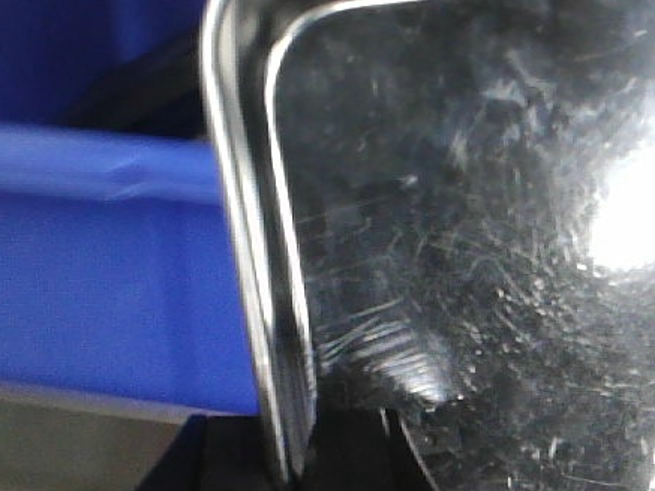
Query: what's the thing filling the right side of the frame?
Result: scratched, shiny dark metallic tray or panel
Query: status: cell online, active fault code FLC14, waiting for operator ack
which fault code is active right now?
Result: FLC14
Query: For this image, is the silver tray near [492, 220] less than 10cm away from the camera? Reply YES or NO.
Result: NO
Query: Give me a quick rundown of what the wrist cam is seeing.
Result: A dark, glossy, scratched surface with a shiny raised metallic-looking rim fills the right side, with a bright glare spot on it. On the left is a blue plastic-looking container with a lip, and some dark shapes sit at the bottom edge. The view is close-up and a bit blurry.
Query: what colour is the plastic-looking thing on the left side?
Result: It's blue.
